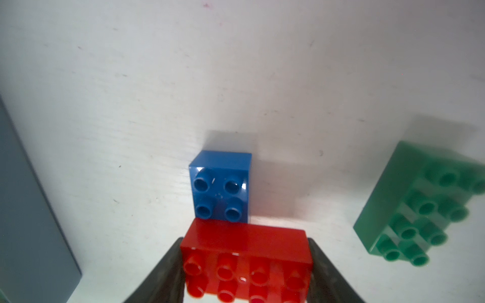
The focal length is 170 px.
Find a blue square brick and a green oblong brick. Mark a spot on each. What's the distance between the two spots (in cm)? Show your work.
Blue square brick: at (221, 188), depth ≈ 8.8 cm
Green oblong brick: at (409, 210), depth ≈ 9.1 cm
Difference across the image ≈ 10.0 cm
Depth difference = 9.1 - 8.8 = 0.3 cm
Total distance = sqrt(difference across the image^2 + depth difference^2) = sqrt(10.0^2 + 0.3^2) = 10.0 cm
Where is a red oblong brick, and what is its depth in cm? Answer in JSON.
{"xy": [247, 267], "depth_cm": 7.9}
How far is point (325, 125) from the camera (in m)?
0.09
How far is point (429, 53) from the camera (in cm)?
7.8
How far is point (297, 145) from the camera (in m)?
0.10
